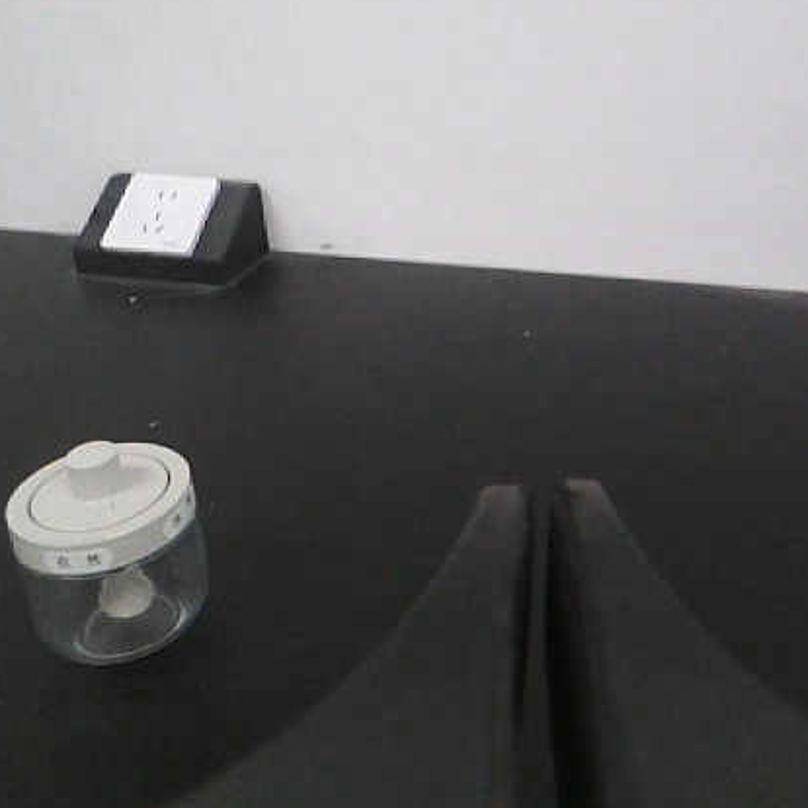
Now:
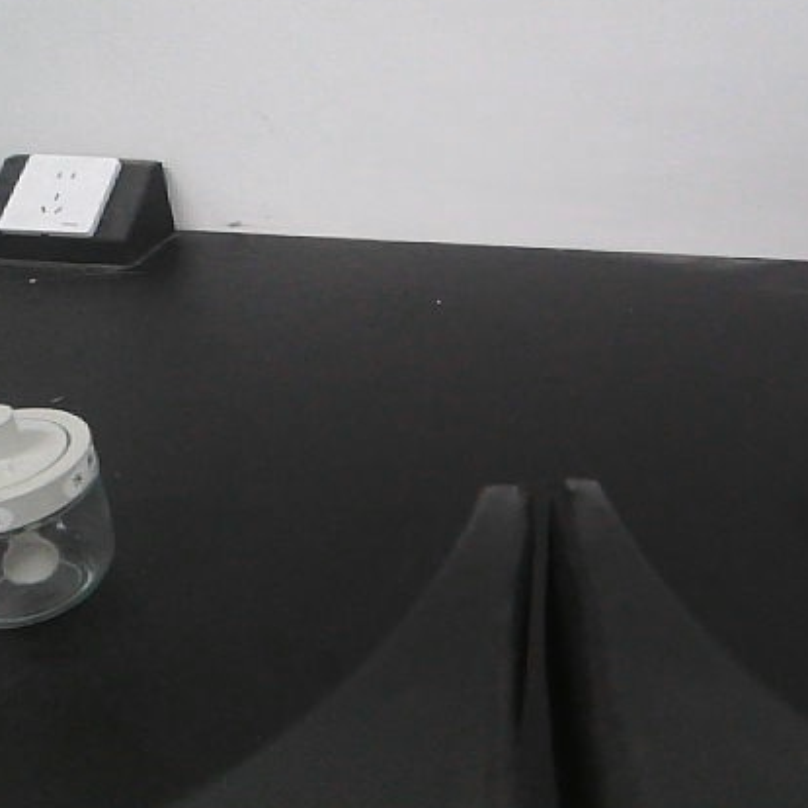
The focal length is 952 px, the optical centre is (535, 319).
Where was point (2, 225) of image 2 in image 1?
[106, 242]
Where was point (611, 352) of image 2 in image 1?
[705, 393]
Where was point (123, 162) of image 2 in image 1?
[222, 183]
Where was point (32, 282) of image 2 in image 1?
[132, 300]
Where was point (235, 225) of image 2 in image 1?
[327, 247]
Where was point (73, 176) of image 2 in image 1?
[173, 196]
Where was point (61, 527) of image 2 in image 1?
[157, 562]
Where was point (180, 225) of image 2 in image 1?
[274, 246]
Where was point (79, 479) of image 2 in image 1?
[178, 519]
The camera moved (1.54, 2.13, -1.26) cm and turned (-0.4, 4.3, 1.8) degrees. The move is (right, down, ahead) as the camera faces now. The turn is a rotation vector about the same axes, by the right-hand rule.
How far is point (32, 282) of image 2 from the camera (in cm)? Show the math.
Same point in image 1: (132, 300)
Lens distortion: small
Without the rotation = (132, 300) rotated by (0.4, -4.3, -1.8) degrees = (44, 307)
Disparity in y = 307 − 282 = 25 px
Pixels from centre = 307 − 319 = -12 px
Depth = (focal length × move down − pixels from centre × move ahead) ÷ disparity = (952 × 2.13 − (-12) × (-1.26)) ÷ 25 = (2027.76 − 15.12) ÷ 25 = 2012.64 ÷ 25 = 80.5 cm
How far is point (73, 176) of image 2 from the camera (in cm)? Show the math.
Same point in image 1: (173, 196)
Lens distortion: small
Without the rotation = (173, 196) rotated by (0.4, -4.3, -1.8) degrees = (84, 198)
Disparity in y = 198 − 176 = 22 px
Pixels from centre = 198 − 319 = -121 px
Depth = (focal length × move down − pixels from centre × move ahead) ÷ disparity = (952 × 2.13 − (-121) × (-1.26)) ÷ 22 = (2027.76 − 152.46) ÷ 22 = 1875.3 ÷ 22 = 85.2 cm
